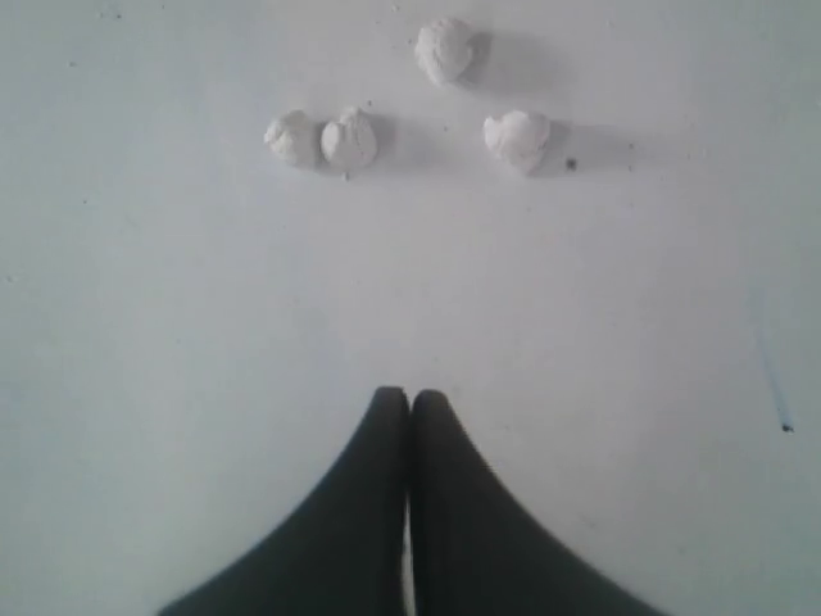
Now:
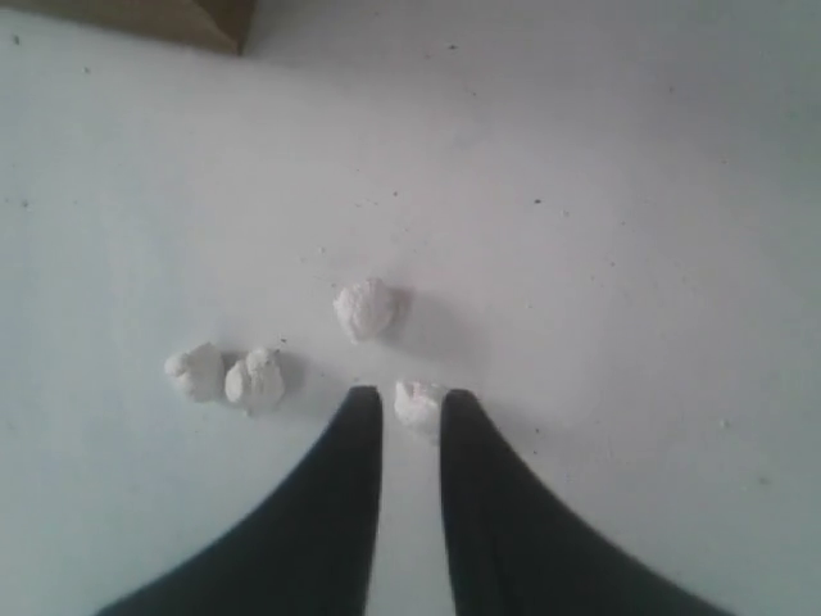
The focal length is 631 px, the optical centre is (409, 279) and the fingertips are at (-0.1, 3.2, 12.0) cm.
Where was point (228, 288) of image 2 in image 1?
[311, 57]
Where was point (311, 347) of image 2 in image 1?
[397, 105]
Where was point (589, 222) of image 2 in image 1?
out of view
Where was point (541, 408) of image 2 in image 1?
[632, 123]
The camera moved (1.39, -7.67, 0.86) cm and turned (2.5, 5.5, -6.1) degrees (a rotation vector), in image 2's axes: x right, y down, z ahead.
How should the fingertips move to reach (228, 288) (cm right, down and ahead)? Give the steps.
In image 1: (311, 57)
Lens distortion: small
Corrected for the turn = (311, 57) rotated by (-2.5, -5.5, 6.1) degrees = (273, 71)
Disparity in y = 71 − 288 = -217 px
Pixels from centre = 71 − 279 = -208 px
Depth = (focal length × move down − pixels from centre × move ahead) ÷ disparity = (631 × (-7.67) − (-208) × 0.86) ÷ (-217) = (-4839.77 − (-178.88)) ÷ (-217) = -4660.89 ÷ (-217) = 21.5 cm
Right of the camera = (x − centre x) × depth ÷ focal length = (228 − 409) × 21.5 ÷ 631 = -6.2 cm
Down from the camera = (y − centre y) × depth ÷ focal length = (288 − 279) × 21.5 ÷ 631 = 0.3 cm
Offset = (right, down, depth) − fingertips = (-6.2, 0.3, 21.5) − (-0.1, 3.2, 12.0) = (-6.1, -2.9, 9.5) cm
Between the fingers? no
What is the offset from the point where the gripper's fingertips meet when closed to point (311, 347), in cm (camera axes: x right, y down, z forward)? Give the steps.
In image 1: (397, 105)
Lens distortion: small
Corrected for the turn = (397, 105) rotated by (-2.5, -5.5, 6.1) degrees = (354, 130)
Disparity in y = 130 − 347 = -217 px
Pixels from centre = 130 − 279 = -149 px
Depth = (focal length × move down − pixels from centre × move ahead) ÷ disparity = (631 × (-7.67) − (-149) × 0.86) ÷ (-217) = (-4839.77 − (-128.14)) ÷ (-217) = -4711.63 ÷ (-217) = 21.7 cm
Right of the camera = (x − centre x) × depth ÷ focal length = (311 − 409) × 21.7 ÷ 631 = -3.4 cm
Down from the camera = (y − centre y) × depth ÷ focal length = (347 − 279) × 21.7 ÷ 631 = 2.3 cm
Offset = (right, down, depth) − fingertips = (-3.4, 2.3, 21.7) − (-0.1, 3.2, 12.0) = (-3.3, -0.9, 9.7) cm
Between the fingers? no
